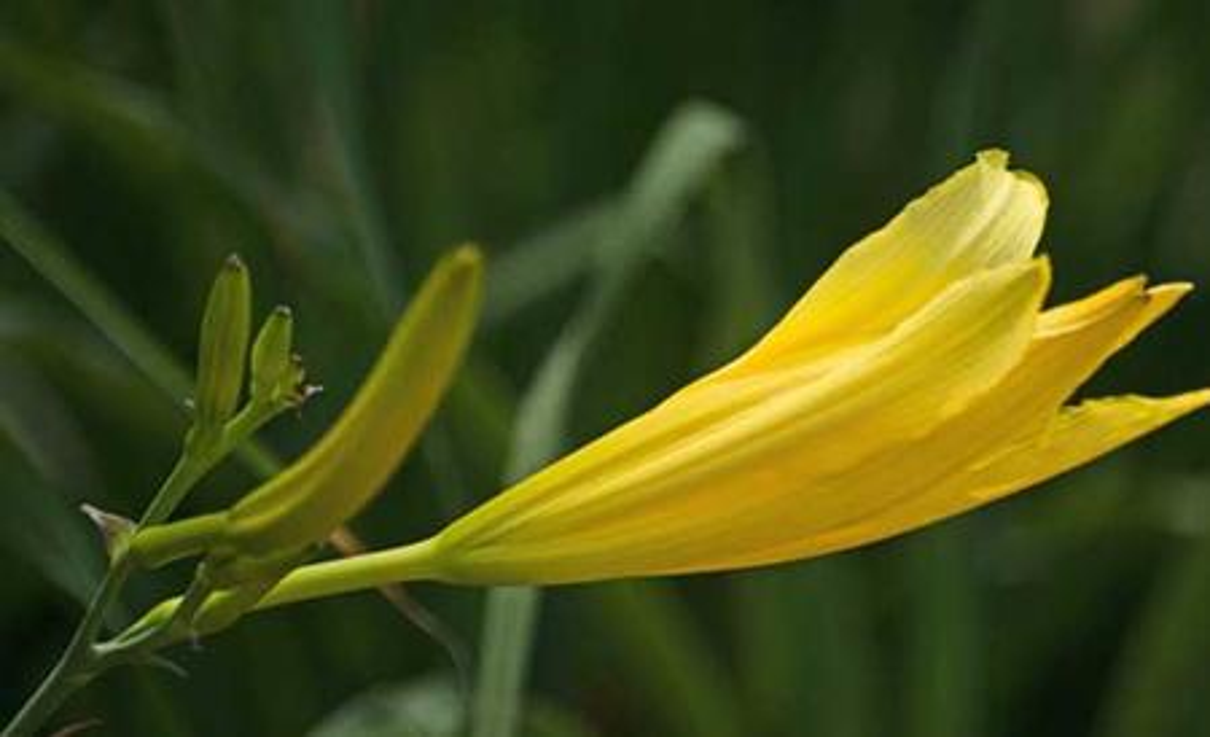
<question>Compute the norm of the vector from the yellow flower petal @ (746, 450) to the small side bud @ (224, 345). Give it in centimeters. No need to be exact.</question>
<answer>about 6 centimeters</answer>
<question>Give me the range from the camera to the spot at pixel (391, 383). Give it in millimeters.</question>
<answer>about 413 millimeters</answer>
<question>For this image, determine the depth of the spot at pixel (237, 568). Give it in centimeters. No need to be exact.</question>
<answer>about 44 centimeters</answer>
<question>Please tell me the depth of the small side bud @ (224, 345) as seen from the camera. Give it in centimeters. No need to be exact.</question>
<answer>about 47 centimeters</answer>
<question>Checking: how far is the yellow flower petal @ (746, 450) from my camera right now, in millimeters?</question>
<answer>about 467 millimeters</answer>
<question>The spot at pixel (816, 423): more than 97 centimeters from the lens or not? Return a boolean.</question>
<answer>false</answer>
